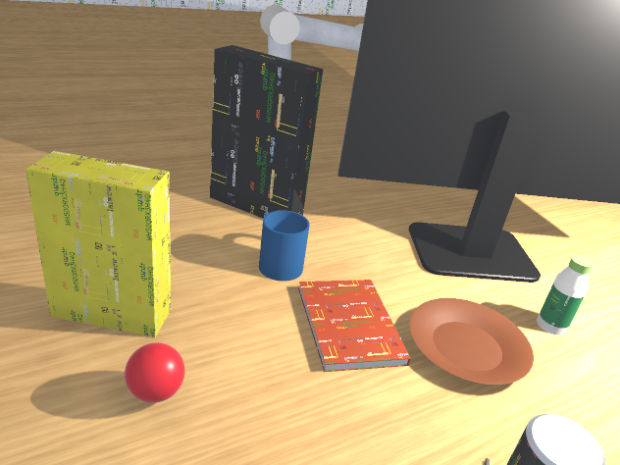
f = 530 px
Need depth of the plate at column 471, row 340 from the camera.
78.3 cm
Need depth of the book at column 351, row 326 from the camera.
76.1 cm
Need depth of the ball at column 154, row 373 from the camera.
58.5 cm
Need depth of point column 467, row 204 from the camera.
118.4 cm
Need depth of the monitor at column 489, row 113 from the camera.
85.7 cm
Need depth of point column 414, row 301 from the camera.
85.4 cm
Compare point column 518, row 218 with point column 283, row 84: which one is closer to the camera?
Point column 283, row 84
